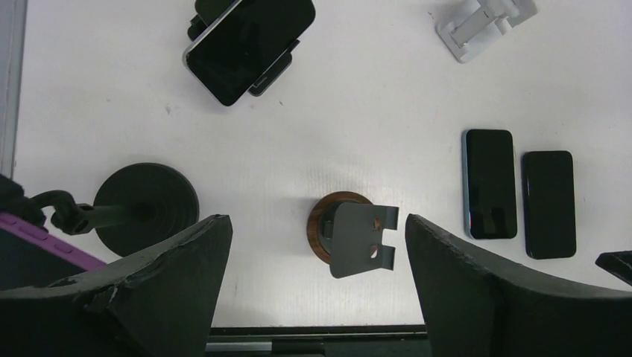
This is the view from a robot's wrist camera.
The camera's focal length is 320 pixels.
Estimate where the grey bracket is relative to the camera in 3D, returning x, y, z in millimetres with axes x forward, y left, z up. (313, -41, -57)
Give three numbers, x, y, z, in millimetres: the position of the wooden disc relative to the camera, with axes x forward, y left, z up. (388, 2, -59)
